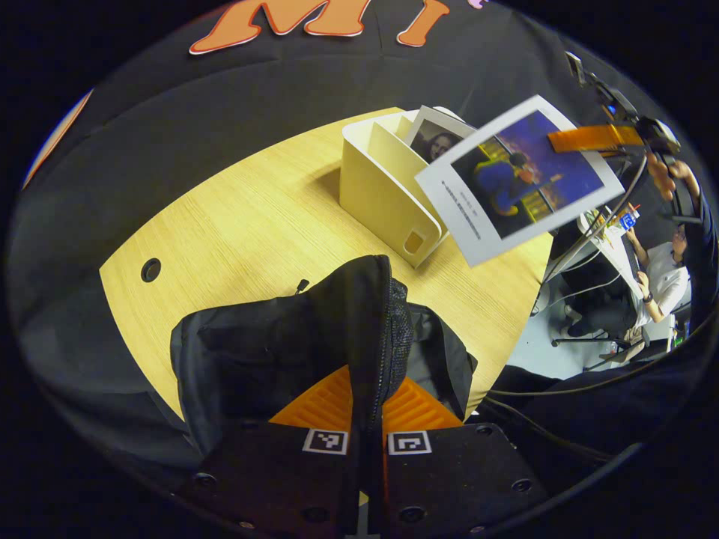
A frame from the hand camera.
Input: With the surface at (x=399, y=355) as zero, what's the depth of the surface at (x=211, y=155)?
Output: Around 0.314 m, I think.
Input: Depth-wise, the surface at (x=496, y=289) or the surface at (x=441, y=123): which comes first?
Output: The surface at (x=441, y=123) is closer.
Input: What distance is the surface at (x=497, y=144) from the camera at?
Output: It's roughly 0.216 m from the lens.
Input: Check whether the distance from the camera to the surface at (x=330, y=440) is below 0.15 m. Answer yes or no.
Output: Yes.
